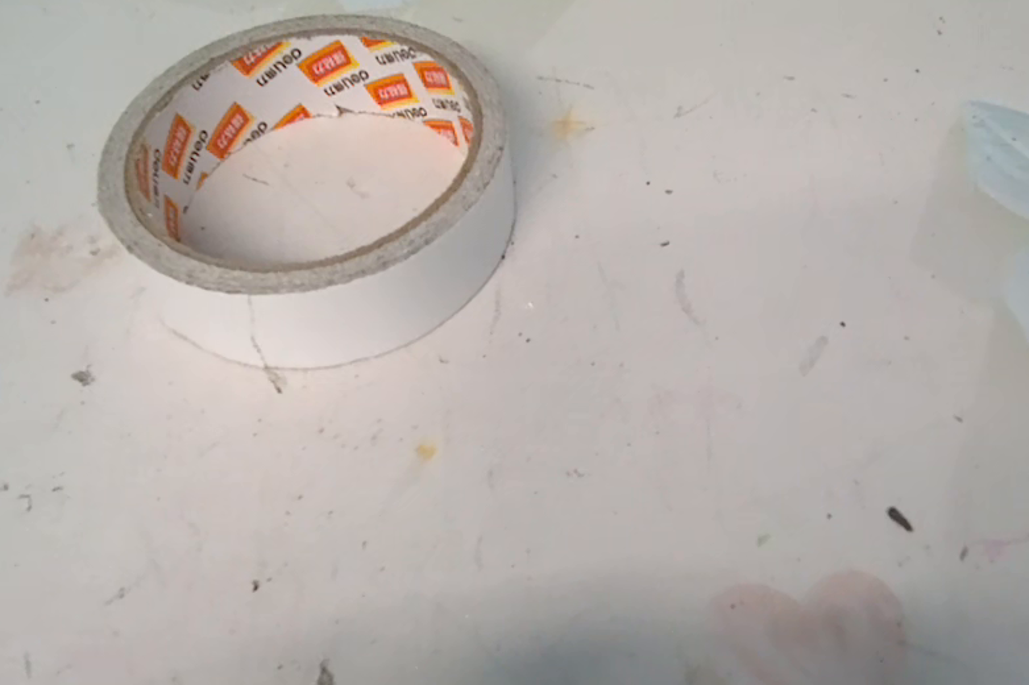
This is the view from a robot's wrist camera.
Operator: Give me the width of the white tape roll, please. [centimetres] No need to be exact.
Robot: 9
